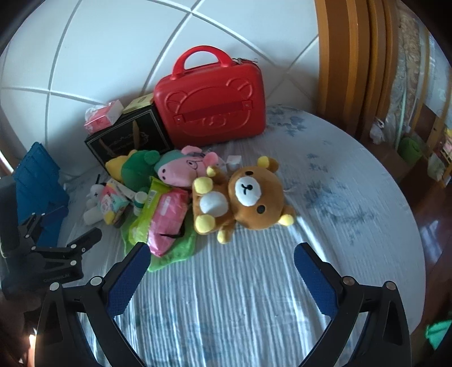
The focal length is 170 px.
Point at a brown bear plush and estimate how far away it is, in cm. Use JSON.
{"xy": [240, 198], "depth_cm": 28.0}
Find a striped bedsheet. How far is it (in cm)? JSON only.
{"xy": [226, 296], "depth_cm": 27.0}
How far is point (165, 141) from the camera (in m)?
0.526
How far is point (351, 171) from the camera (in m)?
0.370
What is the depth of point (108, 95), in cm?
45.3
